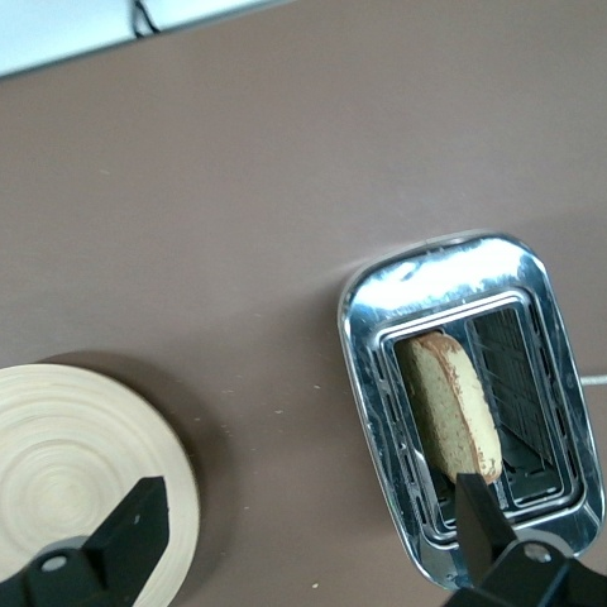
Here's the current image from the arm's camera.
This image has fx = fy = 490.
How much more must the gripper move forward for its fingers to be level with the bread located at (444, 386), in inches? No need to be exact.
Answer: 6
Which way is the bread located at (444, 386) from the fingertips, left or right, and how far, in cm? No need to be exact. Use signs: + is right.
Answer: 8
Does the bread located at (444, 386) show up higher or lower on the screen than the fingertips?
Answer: higher
